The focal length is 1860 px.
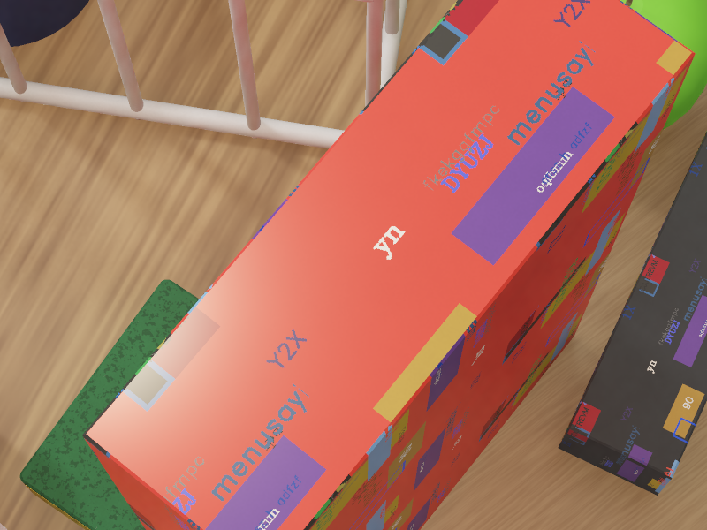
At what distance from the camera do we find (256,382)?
0.47m

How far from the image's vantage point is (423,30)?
82.4 centimetres

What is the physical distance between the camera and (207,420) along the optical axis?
0.47 metres

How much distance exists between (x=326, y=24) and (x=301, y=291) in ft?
1.19

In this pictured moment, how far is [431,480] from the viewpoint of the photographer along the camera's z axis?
0.66 metres

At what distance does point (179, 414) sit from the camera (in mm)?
471

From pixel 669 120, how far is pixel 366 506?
0.955 feet

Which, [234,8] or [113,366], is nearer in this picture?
[234,8]

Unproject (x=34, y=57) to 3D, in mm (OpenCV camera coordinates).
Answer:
(-141, -91, 820)

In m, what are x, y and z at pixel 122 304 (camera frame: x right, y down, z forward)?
(-0.098, 0.017, 0.786)

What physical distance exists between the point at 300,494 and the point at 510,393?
246mm

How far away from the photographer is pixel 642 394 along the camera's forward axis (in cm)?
73.5

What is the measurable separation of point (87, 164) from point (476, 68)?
0.34 m

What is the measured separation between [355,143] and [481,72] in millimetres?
39

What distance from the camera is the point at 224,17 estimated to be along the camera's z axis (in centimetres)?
82.6

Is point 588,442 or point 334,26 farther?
point 334,26

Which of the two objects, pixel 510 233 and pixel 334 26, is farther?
pixel 334 26

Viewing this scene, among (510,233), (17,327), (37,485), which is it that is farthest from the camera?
(17,327)

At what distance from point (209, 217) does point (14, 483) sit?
0.14 metres

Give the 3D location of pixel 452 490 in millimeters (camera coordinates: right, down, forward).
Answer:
(40, 93, 763)

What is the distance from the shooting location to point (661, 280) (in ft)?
2.46

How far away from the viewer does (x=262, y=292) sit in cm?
48.1

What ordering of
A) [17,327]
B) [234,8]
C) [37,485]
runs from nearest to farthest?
[234,8], [37,485], [17,327]
